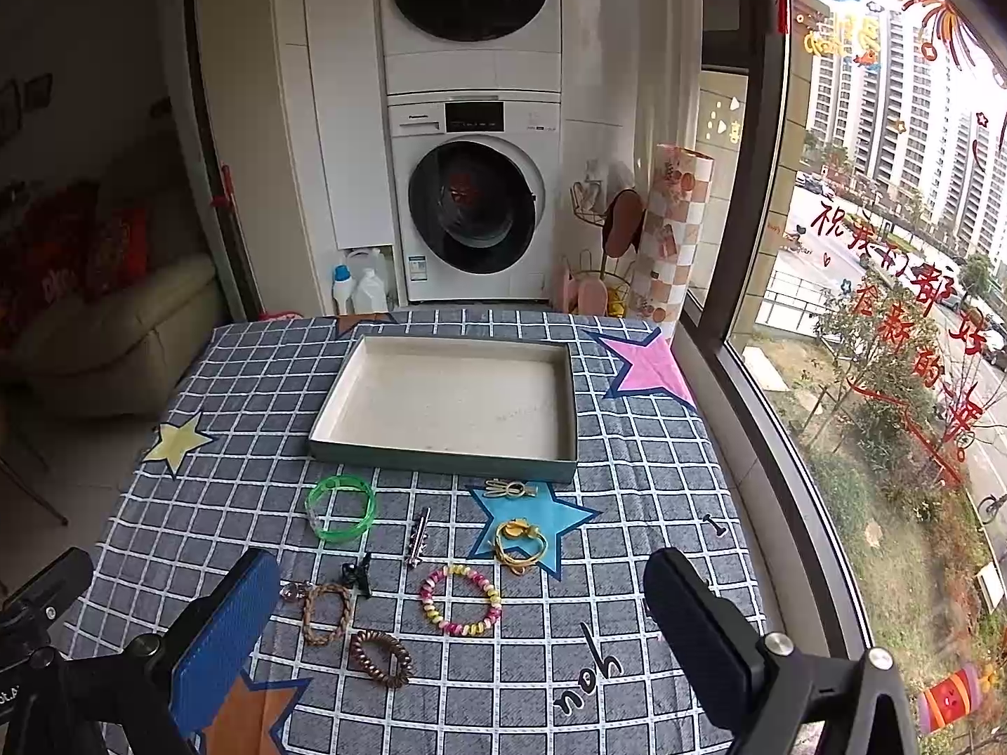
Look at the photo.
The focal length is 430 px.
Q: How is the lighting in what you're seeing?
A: Daylight from the window on the right lights the table well, while the room on the left is dark.
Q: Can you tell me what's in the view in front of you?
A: A shallow, empty tray sits on a checked cloth with bracelets, hair ties and clips scattered in front of it, with a washing machine behind and a large window on the right.
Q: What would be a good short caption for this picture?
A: Bracelets and hair accessories beside an empty tray
Q: How about the tray at x=563, y=399, does it exceed 7.3 in across?
A: Yes
Q: Which is farther from the spot the photo was taken from, the small dark clip at x=360, y=574 or the tray at x=563, y=399?
A: tray
